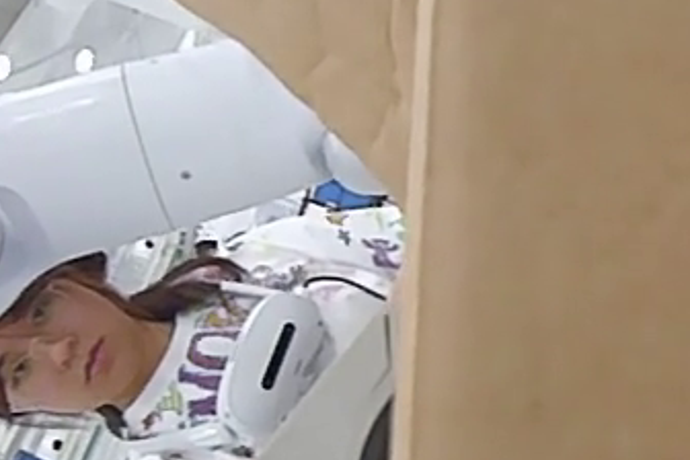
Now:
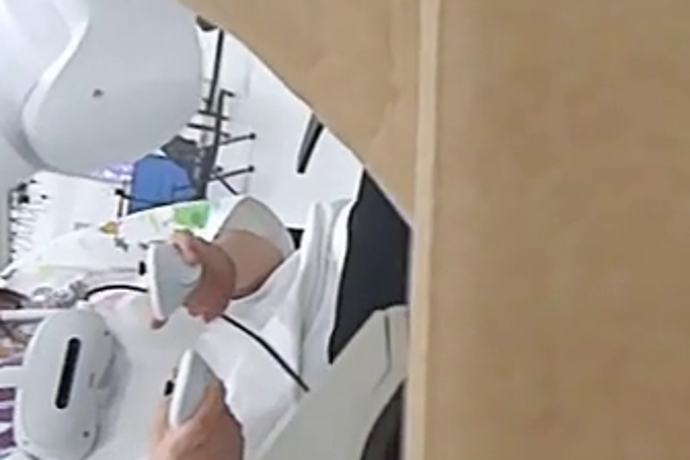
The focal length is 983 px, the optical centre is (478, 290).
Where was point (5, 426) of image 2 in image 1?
[208, 393]
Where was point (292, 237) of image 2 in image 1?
hidden
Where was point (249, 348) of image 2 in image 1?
hidden
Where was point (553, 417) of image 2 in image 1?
moved
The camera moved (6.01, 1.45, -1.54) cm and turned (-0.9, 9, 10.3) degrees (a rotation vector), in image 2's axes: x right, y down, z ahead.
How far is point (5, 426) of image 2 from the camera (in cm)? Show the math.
Match in image 1: (208, 393)
Lens distortion: too large to triangulate
Depth by eye ~ 95.4 cm
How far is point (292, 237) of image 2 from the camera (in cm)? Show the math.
Match in image 1: hidden, so can't triangulate
Depth by eye ~ 104.8 cm
